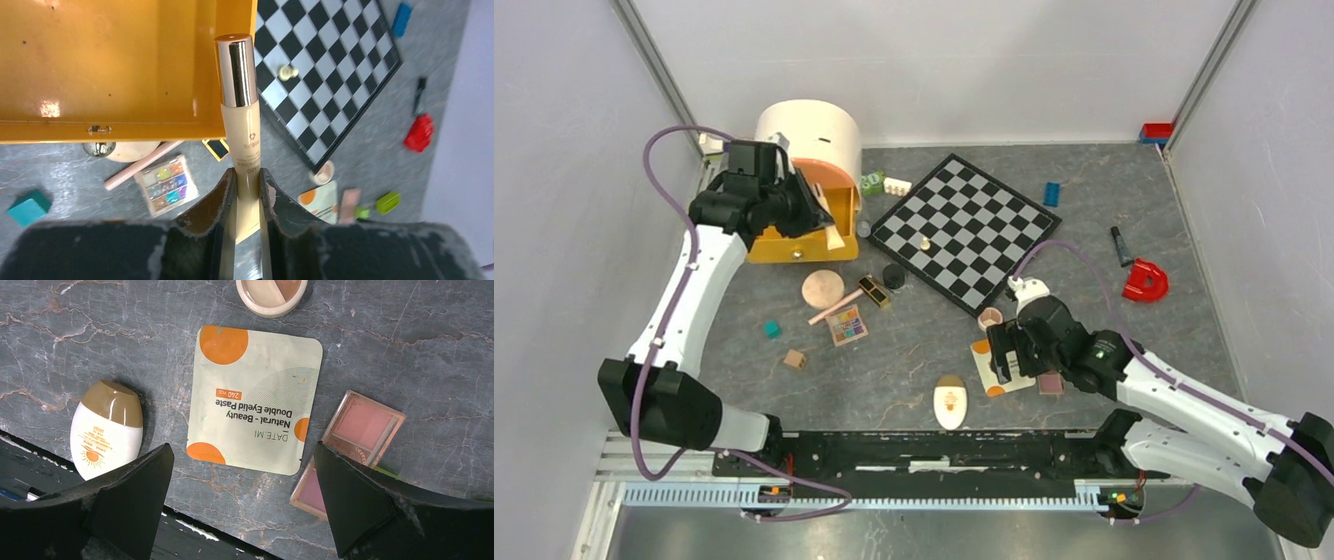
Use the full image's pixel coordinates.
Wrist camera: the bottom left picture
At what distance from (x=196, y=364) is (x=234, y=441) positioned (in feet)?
0.23

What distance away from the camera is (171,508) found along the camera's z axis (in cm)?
24.4

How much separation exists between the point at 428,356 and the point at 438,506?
16.8 cm

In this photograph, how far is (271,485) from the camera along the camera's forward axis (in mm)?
222

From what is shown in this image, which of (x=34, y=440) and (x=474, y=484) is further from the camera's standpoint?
(x=34, y=440)

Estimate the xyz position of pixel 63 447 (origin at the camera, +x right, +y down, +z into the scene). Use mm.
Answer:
(-178, 26, 244)

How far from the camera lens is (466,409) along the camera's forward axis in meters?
0.19

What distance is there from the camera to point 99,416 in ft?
0.66

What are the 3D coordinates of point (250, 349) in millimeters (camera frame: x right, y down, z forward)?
(3, -55, 196)

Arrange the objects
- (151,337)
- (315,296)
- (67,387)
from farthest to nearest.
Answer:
(67,387), (151,337), (315,296)

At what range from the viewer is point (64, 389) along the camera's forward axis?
229 millimetres

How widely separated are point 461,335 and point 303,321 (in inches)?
4.35

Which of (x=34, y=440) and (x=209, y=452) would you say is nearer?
(x=209, y=452)

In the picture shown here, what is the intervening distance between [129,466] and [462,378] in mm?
226

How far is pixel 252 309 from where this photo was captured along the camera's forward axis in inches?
6.94

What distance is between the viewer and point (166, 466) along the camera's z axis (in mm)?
137

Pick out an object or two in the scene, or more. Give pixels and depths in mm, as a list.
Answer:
- white-orange sachet (256, 396): 203 mm

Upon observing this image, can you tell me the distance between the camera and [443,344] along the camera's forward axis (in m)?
0.18
